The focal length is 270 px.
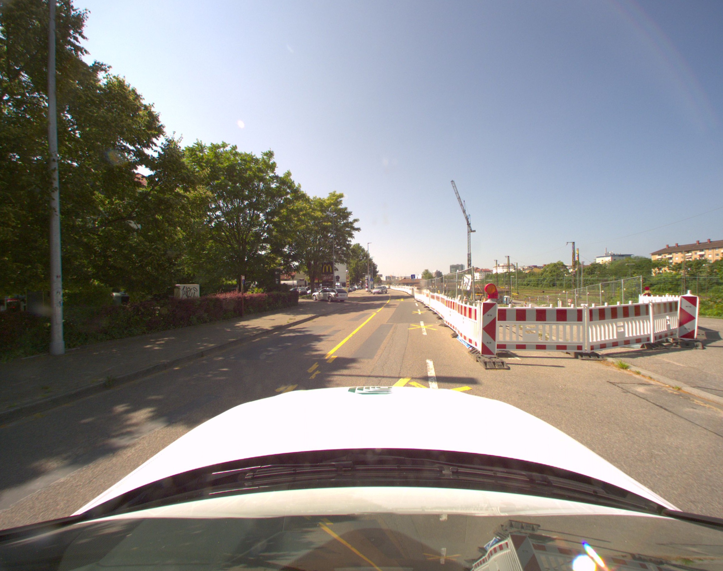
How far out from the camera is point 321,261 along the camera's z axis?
108 ft

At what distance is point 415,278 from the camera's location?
38.8 metres

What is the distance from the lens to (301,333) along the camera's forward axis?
9353mm

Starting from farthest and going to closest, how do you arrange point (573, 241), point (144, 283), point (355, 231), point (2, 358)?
point (573, 241) > point (355, 231) > point (144, 283) > point (2, 358)

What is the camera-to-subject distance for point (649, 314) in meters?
6.34

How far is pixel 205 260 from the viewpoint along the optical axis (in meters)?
20.5

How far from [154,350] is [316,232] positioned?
2653cm

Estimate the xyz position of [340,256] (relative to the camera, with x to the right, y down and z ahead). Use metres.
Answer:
(-3.53, -3.72, 36.72)

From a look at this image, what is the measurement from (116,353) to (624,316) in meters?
11.6

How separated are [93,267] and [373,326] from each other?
10.2 metres

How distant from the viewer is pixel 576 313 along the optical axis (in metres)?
5.62

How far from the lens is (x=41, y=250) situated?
620 centimetres

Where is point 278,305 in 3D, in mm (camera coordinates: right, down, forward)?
(-5646, 1400, 17395)

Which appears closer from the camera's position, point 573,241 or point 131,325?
point 131,325

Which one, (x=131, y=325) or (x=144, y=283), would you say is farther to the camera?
(x=144, y=283)

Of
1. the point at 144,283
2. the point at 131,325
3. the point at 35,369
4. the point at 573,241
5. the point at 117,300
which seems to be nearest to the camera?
the point at 35,369

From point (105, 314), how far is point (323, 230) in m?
26.9

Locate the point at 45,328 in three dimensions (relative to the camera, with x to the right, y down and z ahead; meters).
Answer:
(-7.09, 0.97, 5.98)

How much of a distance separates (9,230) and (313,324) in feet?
27.5

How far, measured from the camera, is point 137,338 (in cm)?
801

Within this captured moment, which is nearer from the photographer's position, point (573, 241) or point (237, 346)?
point (237, 346)

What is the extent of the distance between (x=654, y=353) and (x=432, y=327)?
5.45 metres

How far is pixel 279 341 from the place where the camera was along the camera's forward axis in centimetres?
804
